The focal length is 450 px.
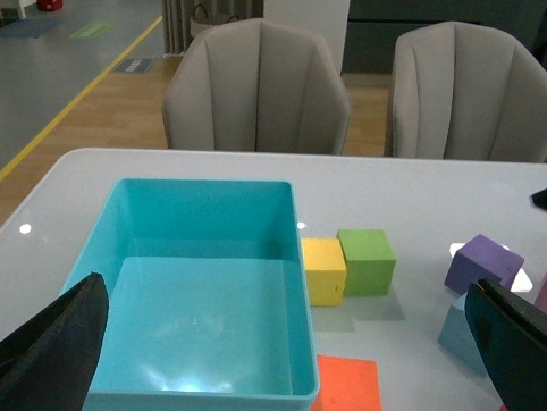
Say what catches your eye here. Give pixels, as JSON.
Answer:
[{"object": "turquoise bin", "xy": [199, 216]}]

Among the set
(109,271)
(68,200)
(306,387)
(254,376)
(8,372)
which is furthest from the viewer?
(68,200)

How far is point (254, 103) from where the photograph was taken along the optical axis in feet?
3.281

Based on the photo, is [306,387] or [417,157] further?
[417,157]

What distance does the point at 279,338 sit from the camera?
1.717ft

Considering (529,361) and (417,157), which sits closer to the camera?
(529,361)

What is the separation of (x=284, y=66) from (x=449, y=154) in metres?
0.421

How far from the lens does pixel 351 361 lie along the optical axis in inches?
17.00

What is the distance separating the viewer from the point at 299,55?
0.976m

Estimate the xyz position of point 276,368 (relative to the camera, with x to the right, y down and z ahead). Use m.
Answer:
(0.002, 0.174, 0.489)

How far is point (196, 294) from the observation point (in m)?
0.576

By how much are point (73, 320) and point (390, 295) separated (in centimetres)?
55.4

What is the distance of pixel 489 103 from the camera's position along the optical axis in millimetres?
1019

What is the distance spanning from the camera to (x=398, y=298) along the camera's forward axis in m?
0.591

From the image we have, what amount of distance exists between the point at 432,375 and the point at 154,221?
40.0 centimetres

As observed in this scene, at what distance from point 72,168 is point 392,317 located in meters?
0.652

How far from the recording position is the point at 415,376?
0.495 metres

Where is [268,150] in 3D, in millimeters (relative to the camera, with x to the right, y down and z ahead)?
(-13, -125, 1028)
